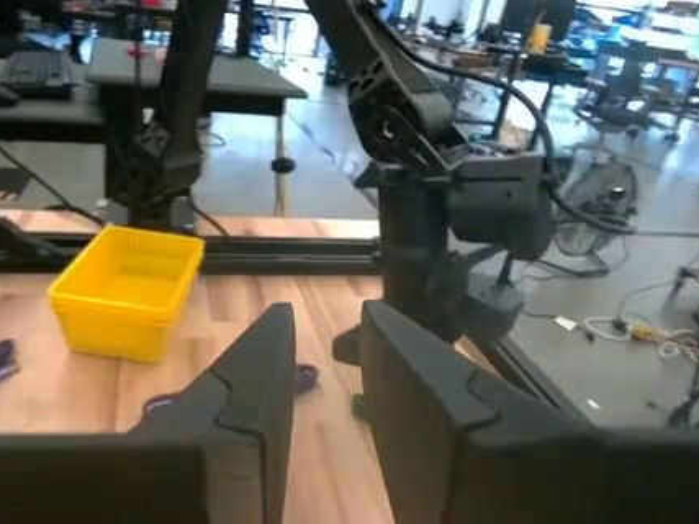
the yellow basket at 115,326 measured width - 120 mm
